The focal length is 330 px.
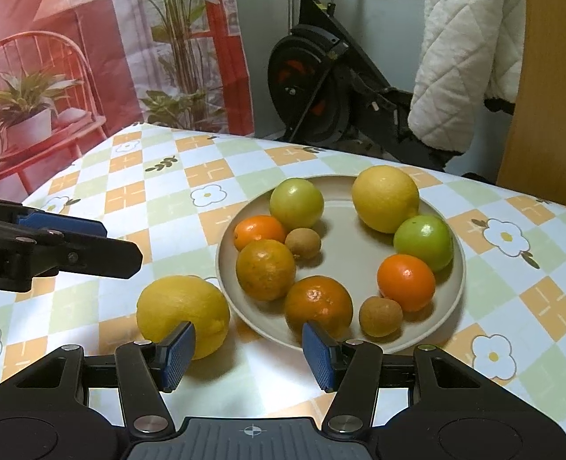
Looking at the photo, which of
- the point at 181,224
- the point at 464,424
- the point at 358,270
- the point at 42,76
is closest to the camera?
the point at 464,424

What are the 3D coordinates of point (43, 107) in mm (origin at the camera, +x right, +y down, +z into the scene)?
(-650, -357, 694)

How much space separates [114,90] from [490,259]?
97.7 cm

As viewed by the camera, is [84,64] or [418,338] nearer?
[418,338]

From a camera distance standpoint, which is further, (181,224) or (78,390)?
(181,224)

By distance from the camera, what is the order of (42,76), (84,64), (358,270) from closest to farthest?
1. (358,270)
2. (42,76)
3. (84,64)

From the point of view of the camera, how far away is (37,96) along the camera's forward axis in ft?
2.183

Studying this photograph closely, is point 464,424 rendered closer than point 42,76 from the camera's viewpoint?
Yes

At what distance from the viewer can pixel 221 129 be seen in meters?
1.105

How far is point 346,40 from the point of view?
3.157 ft

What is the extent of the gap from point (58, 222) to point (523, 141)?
607mm

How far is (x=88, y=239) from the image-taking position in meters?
0.128

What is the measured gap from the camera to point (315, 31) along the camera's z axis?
1014 mm

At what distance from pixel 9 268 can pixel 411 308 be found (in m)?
0.224

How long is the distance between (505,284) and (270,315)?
0.206 metres

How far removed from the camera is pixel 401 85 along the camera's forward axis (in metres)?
1.176

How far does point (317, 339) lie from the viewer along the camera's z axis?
0.374 feet

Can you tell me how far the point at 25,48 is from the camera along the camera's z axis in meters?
0.571

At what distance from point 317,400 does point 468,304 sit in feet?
0.463

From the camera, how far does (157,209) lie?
0.354 meters

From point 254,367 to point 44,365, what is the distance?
0.527 feet

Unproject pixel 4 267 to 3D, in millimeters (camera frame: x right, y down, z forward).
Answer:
(-96, 11, 84)

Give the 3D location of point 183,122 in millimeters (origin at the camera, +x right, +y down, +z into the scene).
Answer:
(-317, -354, 1007)
